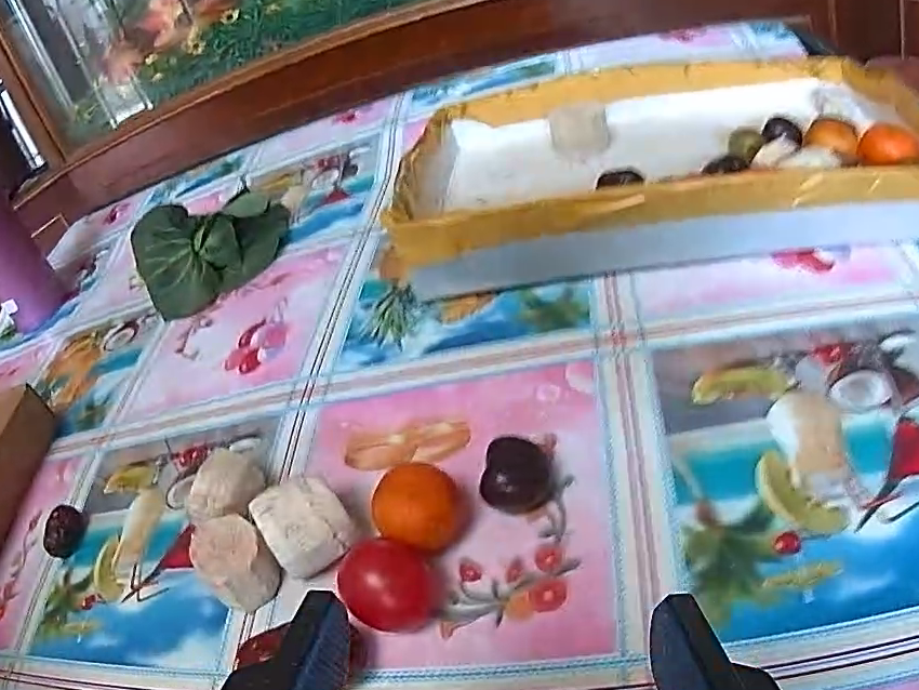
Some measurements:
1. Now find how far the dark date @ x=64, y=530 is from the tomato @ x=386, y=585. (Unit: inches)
8 in
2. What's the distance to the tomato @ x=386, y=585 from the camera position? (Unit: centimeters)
20 cm
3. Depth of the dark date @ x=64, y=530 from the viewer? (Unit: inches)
11 in
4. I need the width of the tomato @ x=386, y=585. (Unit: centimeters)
3 cm
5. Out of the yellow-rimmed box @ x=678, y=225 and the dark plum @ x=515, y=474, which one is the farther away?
the yellow-rimmed box
